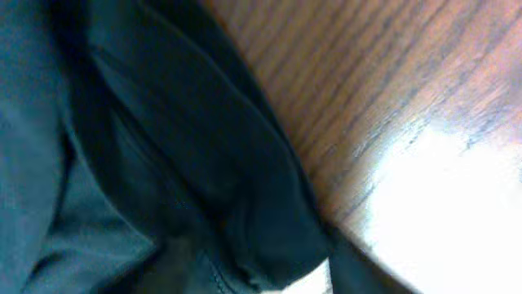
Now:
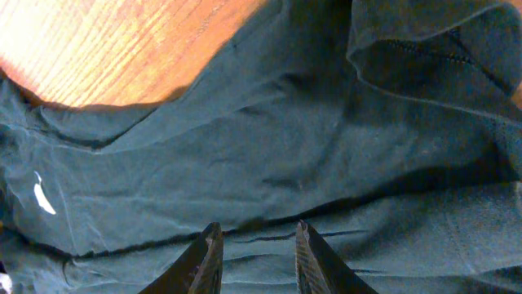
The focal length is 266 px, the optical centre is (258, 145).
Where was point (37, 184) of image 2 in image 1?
out of view
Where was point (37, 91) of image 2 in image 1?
out of view
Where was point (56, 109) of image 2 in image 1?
out of view
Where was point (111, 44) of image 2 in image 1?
out of view
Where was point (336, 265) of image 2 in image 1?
on the gripper
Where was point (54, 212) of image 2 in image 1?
out of view
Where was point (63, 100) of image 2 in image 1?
out of view
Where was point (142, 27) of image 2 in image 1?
out of view
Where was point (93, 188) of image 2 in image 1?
out of view
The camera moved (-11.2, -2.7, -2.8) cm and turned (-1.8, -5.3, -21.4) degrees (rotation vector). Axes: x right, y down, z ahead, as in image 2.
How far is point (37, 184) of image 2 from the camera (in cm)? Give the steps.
Same point in image 1: out of view, so can't triangulate
Depth by eye ≈ 30.0 cm
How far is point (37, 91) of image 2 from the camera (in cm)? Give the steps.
Same point in image 1: out of view, so can't triangulate
Depth by eye ≈ 26.3 cm
